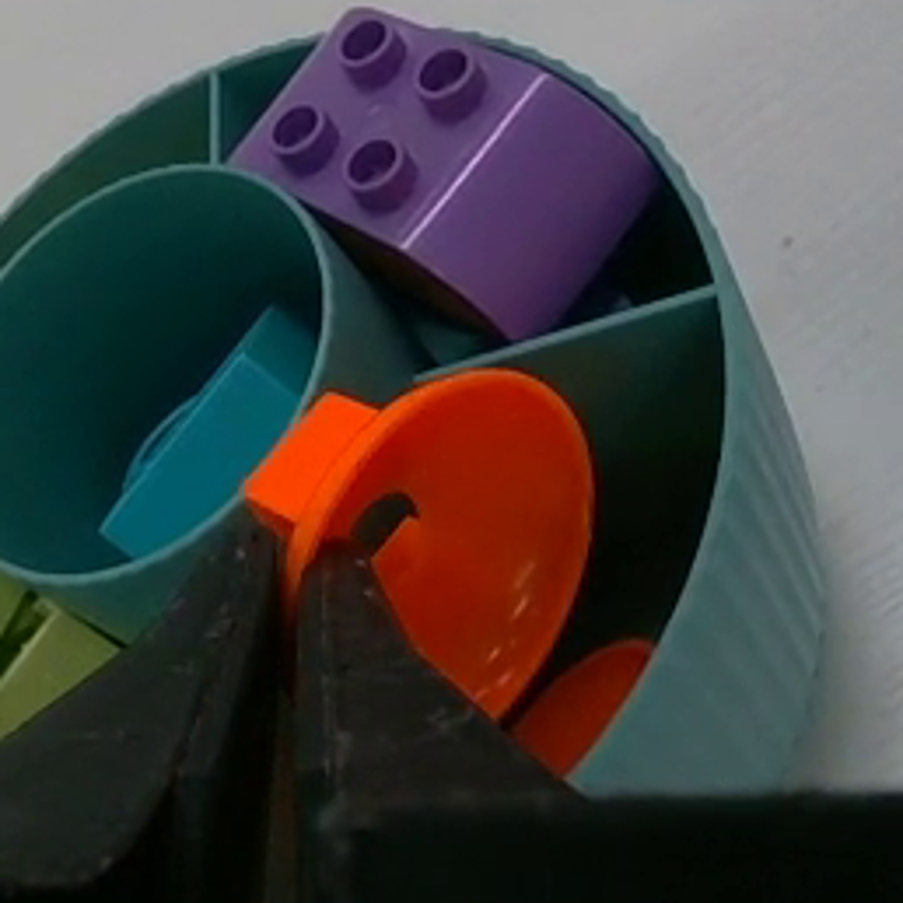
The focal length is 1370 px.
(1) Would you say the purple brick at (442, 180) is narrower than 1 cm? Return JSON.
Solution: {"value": false}
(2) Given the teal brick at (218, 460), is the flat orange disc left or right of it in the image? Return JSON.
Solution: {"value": "right"}
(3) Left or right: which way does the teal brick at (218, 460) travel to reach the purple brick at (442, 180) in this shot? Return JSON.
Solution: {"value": "right"}
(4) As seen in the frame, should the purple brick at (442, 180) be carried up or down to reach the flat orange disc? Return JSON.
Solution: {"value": "down"}
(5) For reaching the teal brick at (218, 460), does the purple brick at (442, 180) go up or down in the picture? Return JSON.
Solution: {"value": "down"}
